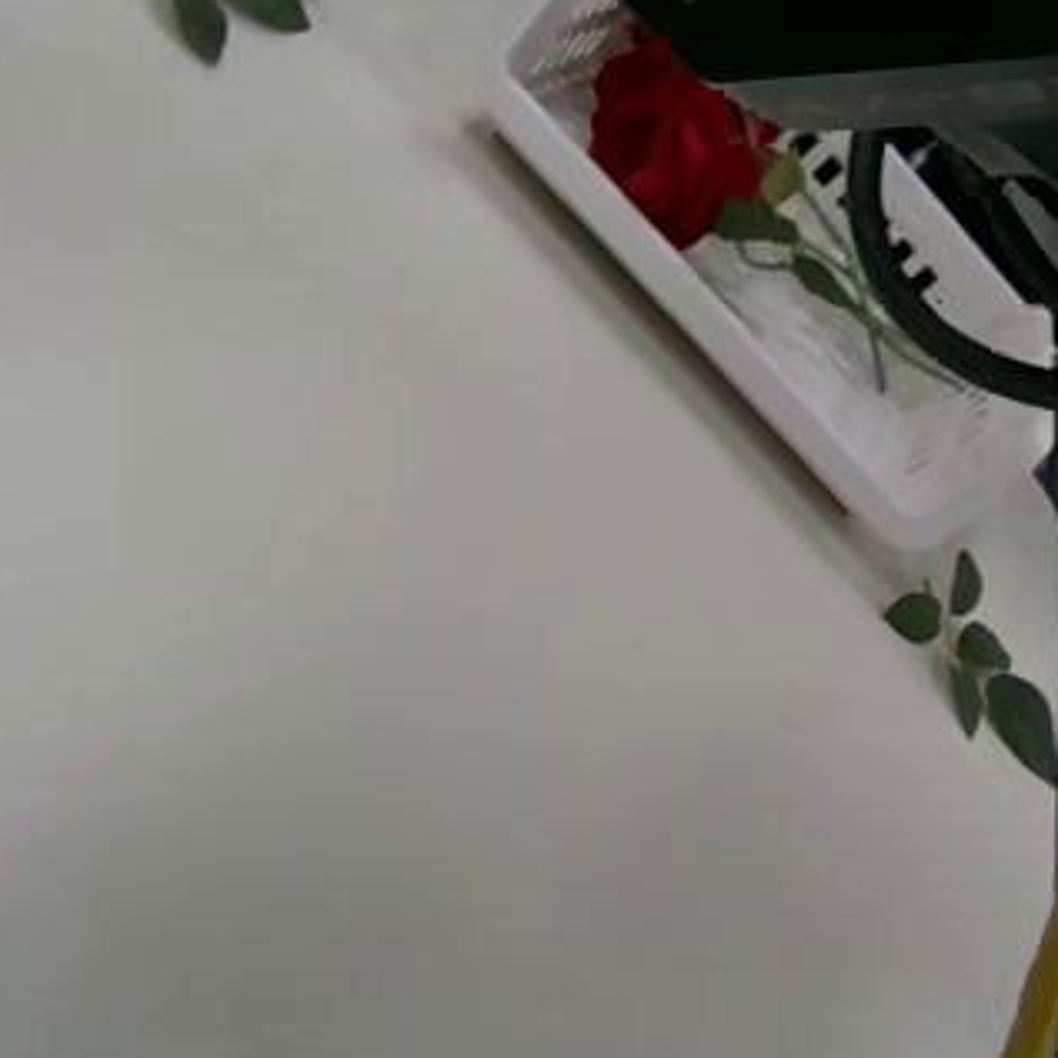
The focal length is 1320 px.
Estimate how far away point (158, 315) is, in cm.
43.0
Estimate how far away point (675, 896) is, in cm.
45.5
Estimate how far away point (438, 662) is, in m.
0.436
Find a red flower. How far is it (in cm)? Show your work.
Location: (675, 151)
Opposite edges: (596, 79), (734, 196)
Apparent size = √((734 - 596)² + (196 - 79)²) = 181 px
Physical size ≈ 10.9 cm
Depth = focal length · physical size / apparent size = 1320 · 10.9 / 181 = 79.5 cm
